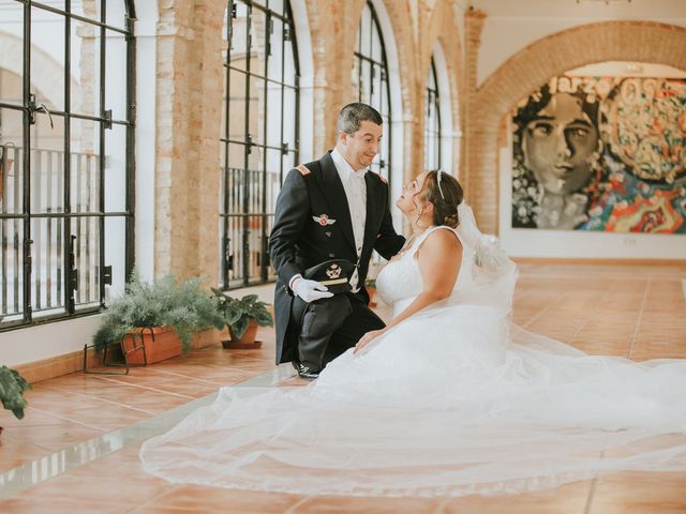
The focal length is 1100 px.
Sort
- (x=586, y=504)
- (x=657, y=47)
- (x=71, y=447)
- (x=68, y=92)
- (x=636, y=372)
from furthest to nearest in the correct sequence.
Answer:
1. (x=657, y=47)
2. (x=68, y=92)
3. (x=636, y=372)
4. (x=71, y=447)
5. (x=586, y=504)

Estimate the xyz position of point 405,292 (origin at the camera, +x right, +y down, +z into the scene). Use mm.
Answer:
(343, 196, 6004)

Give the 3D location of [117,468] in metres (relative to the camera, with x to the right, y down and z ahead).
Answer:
(-0.89, 0.83, 4.31)

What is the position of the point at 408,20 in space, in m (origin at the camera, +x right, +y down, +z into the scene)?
(0.92, -3.31, 15.38)

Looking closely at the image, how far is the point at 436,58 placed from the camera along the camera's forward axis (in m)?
18.8

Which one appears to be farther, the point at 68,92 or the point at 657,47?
the point at 657,47

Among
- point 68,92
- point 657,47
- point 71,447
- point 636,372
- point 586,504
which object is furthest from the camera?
point 657,47

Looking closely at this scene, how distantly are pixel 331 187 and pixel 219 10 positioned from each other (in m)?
2.96

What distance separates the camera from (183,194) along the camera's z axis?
8359 millimetres

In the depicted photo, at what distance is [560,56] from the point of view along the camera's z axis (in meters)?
20.1

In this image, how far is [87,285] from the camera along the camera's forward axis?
307 inches

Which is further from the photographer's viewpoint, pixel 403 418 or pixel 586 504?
pixel 403 418

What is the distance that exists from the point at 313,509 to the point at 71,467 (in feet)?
3.95

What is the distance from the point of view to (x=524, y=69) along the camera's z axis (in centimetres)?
2030

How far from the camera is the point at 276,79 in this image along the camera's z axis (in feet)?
36.9

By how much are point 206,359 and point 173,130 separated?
1.72 meters

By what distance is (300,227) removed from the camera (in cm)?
618

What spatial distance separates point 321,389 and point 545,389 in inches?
42.6

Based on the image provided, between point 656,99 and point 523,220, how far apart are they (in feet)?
11.2

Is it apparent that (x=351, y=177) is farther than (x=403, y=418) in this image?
Yes

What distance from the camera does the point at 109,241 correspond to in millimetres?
8102

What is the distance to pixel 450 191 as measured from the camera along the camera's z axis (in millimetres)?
5691

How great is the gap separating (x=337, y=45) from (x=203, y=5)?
3.75 metres
